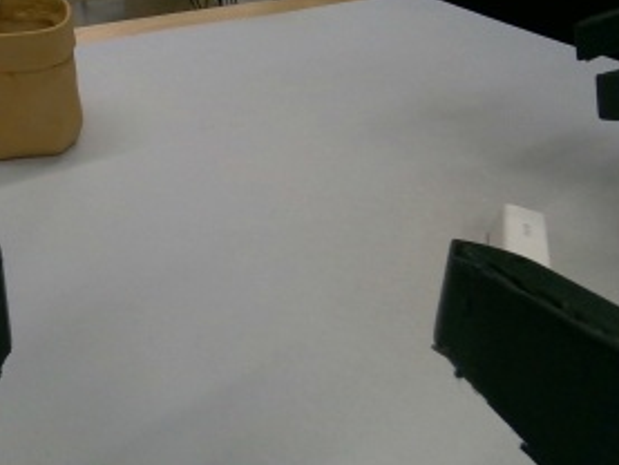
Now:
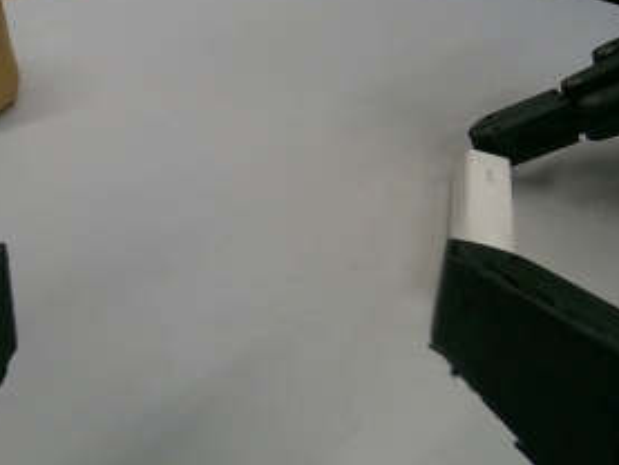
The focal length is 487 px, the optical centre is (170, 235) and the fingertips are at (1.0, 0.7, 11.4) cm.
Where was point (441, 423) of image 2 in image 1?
[460, 440]
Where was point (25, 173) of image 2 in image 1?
[88, 206]
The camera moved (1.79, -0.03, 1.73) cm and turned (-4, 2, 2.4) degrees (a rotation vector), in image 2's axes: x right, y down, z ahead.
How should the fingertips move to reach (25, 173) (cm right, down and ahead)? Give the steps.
In image 1: (88, 206)
Lens distortion: small
With the camera's turn undone = (88, 206) rotated by (4, -2, -2.4) degrees = (68, 175)
Shift in x = 68 - 25 = 43 px
Pixels from centre = 68 - 170 = -102 px
Depth = (focal length * move right - pixels from centre * move ahead) / shift = (487 * 1.79 - (-102) * 1.73) / 43 = (871.73 - (-176.46)) / 43 = 1048.19 / 43 = 24.4 cm
Right of the camera = (x - centre x) * depth / focal length = (25 - 170) * 24.4 / 487 = -7.3 cm
Down from the camera = (y - centre y) * depth / focal length = (173 - 235) * 24.4 / 487 = -3.1 cm
Offset = (right, down, depth) - fingertips = (-7.3, -3.1, 24.4) - (1.0, 0.7, 11.4) = (-8.3, -3.8, 13.0) cm
Would closing now pinch that exact spot? no
